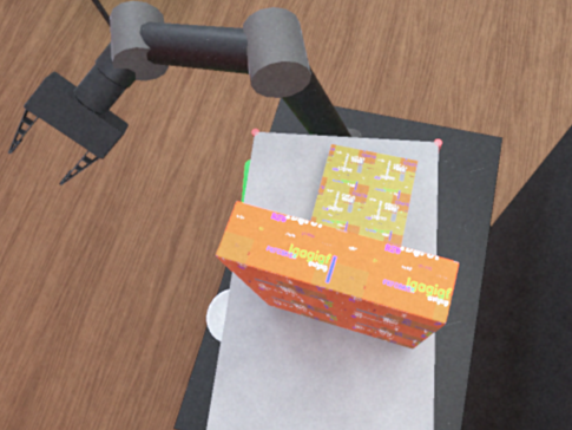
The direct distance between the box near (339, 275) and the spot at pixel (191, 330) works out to 171 centimetres.
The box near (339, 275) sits 43 centimetres from the camera.
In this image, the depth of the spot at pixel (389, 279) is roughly 42 centimetres.
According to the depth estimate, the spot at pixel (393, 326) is 52 centimetres from the camera.
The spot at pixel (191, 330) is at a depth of 204 centimetres.
